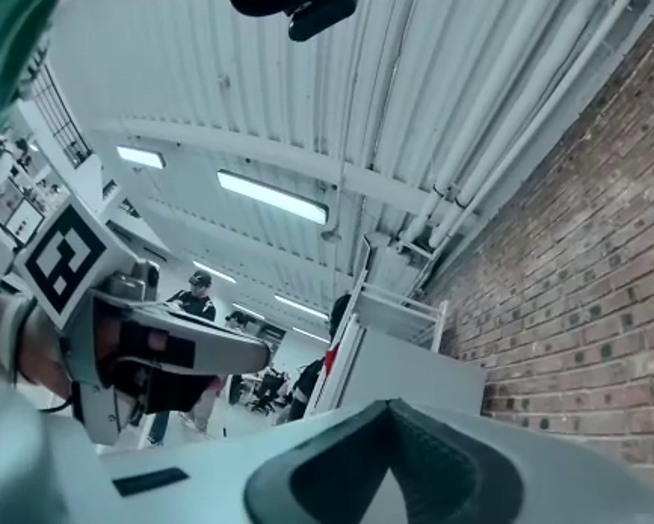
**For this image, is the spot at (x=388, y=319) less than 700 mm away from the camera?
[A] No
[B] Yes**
A

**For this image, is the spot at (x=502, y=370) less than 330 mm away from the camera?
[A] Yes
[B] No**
B

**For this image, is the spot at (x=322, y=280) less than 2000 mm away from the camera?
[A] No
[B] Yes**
A

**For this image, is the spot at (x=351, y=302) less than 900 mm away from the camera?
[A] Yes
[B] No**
B

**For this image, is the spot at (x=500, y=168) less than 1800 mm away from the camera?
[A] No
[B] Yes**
B

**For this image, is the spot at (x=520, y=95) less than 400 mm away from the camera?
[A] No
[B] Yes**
A

